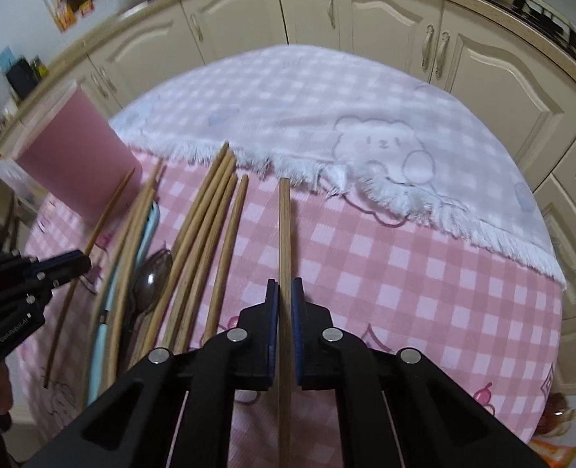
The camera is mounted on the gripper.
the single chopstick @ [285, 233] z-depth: 148 mm.
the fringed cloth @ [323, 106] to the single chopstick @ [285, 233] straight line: 126 mm.
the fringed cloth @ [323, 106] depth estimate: 200 mm.
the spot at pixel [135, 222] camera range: 172 mm.
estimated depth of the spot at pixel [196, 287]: 145 mm.
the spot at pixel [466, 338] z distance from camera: 110 mm.
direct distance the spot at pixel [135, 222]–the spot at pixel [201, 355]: 148 mm.
